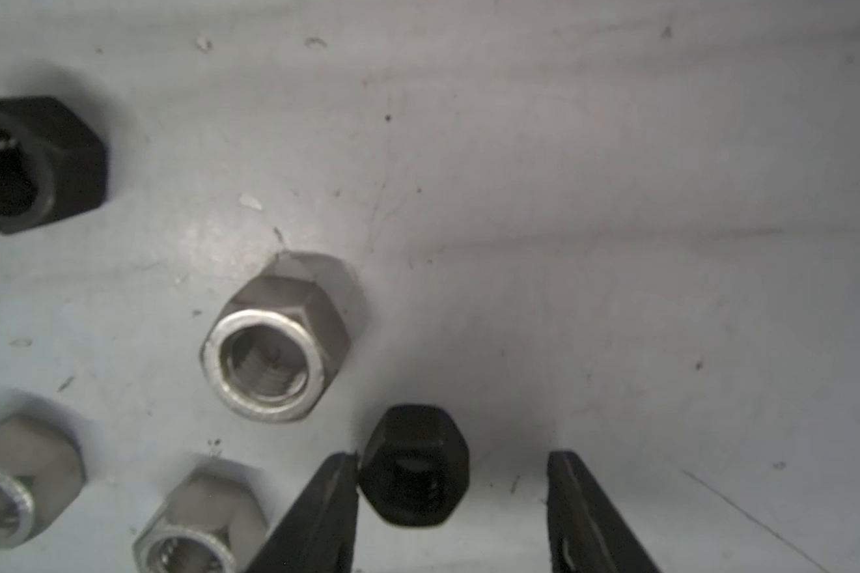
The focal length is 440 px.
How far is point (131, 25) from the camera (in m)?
0.076
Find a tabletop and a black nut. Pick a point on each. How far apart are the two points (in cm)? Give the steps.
Tabletop: at (690, 107), depth ≈ 7.6 cm
Black nut: at (415, 464), depth ≈ 9.0 cm
Difference in the image plane ≈ 8.2 cm
Depth difference = 9.0 - 7.6 = 1.4 cm
Distance = √(difference in the image plane² + depth difference²) = √(8.2² + 1.4²) = 8.3 cm
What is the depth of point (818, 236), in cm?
8.1
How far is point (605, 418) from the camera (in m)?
0.093
